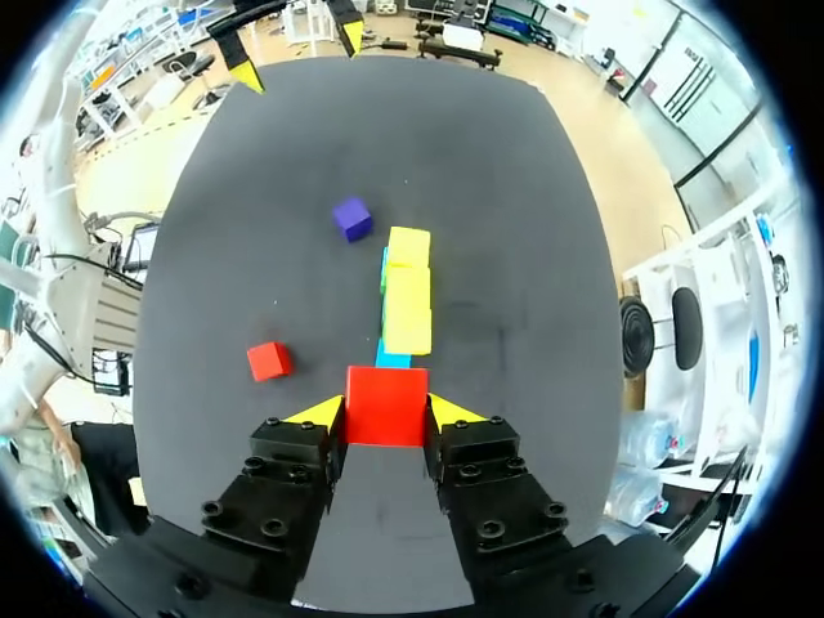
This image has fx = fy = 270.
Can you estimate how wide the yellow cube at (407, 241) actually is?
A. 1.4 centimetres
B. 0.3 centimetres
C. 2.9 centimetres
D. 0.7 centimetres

C. 2.9 centimetres

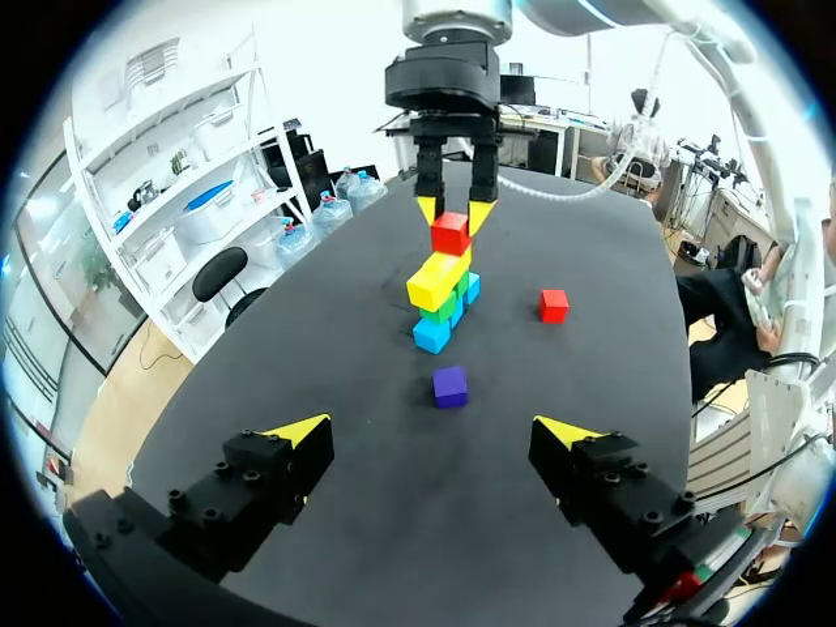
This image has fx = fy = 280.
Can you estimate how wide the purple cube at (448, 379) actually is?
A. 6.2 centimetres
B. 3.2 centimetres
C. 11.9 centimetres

B. 3.2 centimetres

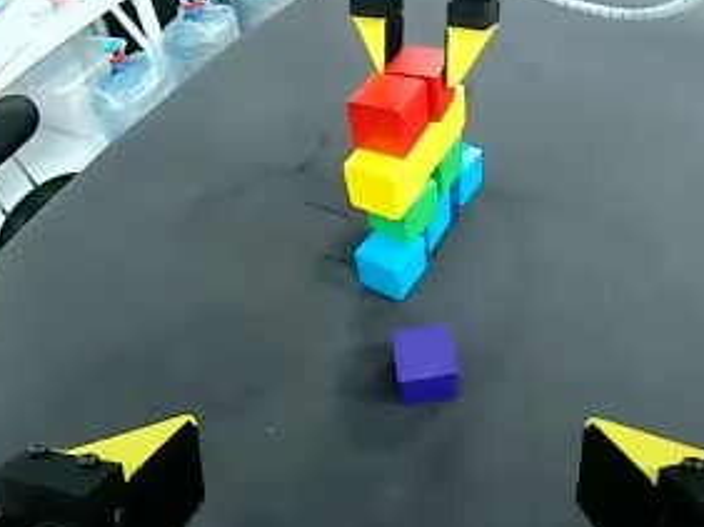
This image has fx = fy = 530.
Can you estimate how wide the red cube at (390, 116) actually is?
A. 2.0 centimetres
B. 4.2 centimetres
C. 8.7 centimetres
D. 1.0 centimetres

B. 4.2 centimetres

